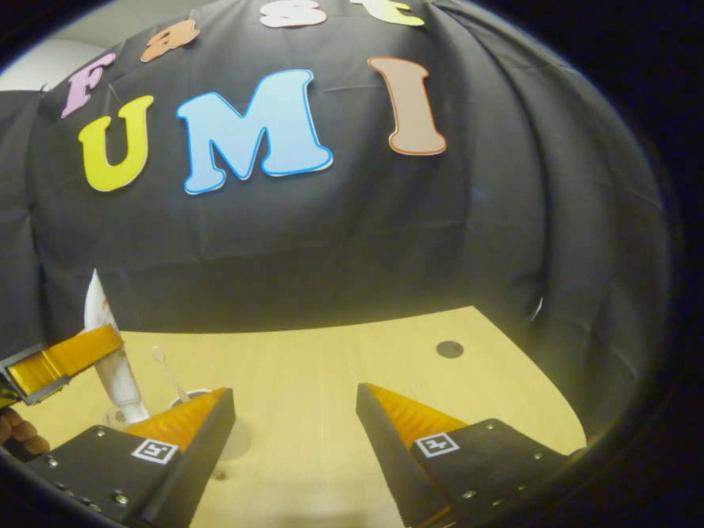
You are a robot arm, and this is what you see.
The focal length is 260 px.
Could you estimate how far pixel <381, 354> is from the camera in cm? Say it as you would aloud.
forty-five centimetres
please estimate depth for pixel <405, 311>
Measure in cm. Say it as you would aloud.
sixty-three centimetres
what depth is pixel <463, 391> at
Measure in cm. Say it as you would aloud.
thirty-three centimetres
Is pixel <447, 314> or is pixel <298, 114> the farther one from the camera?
pixel <447, 314>
